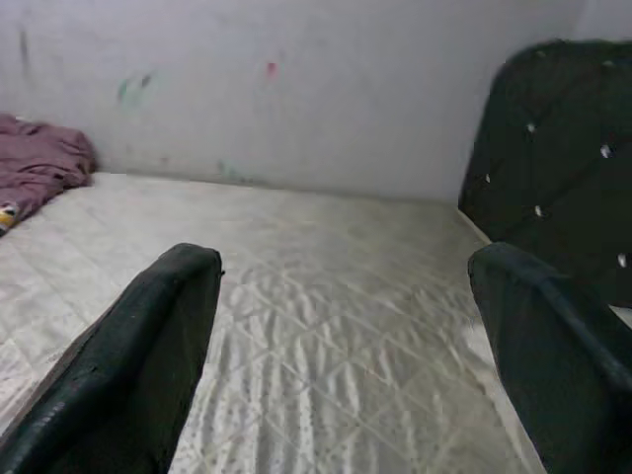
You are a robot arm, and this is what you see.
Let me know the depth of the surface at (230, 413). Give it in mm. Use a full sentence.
The surface at (230, 413) is at a depth of 551mm.
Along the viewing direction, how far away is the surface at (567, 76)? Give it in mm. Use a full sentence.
From the lens, the surface at (567, 76) is about 936mm away.
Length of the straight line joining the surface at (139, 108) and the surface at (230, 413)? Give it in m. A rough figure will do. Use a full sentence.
The distance of the surface at (139, 108) from the surface at (230, 413) is about 1.03m.
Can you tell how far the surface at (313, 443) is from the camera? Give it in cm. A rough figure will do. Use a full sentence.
The surface at (313, 443) sits 53cm from the camera.
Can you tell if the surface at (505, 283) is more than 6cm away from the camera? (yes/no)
yes
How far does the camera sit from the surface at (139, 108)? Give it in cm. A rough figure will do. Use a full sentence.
The surface at (139, 108) sits 124cm from the camera.
